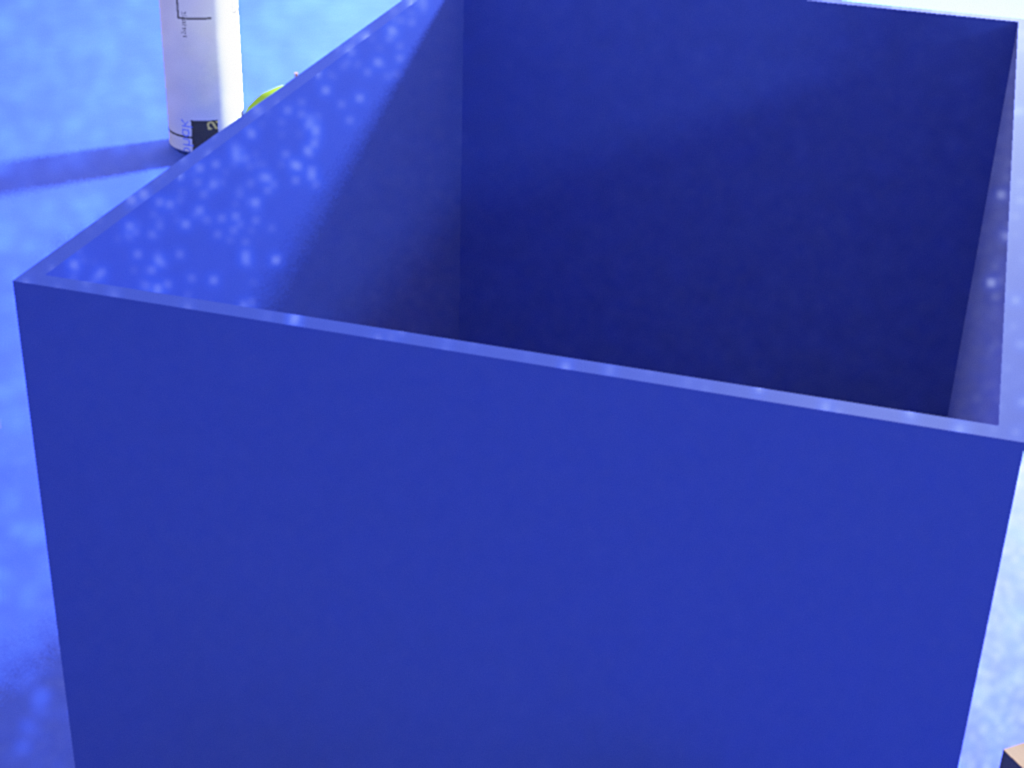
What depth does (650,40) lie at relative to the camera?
0.735 metres

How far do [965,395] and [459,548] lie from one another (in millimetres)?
255

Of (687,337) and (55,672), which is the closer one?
(55,672)

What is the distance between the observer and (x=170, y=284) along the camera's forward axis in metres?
0.504

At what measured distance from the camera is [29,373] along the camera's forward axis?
0.440 meters

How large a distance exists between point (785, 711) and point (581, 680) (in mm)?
55

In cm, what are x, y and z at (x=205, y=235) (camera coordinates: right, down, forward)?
(-10.0, -4.8, 52.3)

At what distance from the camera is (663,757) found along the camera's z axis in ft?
1.436

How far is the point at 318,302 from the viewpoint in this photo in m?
0.631

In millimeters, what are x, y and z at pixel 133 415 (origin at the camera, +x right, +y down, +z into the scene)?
(-103, 9, 436)

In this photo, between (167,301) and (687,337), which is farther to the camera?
(687,337)

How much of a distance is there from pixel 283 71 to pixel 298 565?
0.933m

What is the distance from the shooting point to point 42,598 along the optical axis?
67.1 cm

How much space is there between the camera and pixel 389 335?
1.329 feet

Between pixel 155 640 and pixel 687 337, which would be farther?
pixel 687 337

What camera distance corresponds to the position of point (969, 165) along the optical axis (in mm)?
719

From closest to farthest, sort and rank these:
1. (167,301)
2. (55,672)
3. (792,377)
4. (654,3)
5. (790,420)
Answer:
(790,420), (167,301), (55,672), (654,3), (792,377)

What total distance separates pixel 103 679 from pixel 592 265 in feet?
1.243

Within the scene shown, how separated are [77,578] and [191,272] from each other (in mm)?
107

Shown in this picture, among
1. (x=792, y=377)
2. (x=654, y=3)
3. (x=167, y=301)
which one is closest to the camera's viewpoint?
(x=167, y=301)

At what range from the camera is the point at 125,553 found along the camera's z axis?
18.10 inches

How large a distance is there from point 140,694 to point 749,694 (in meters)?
0.185

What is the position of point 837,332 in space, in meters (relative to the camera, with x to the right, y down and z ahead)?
(0.156, -0.025, 0.773)
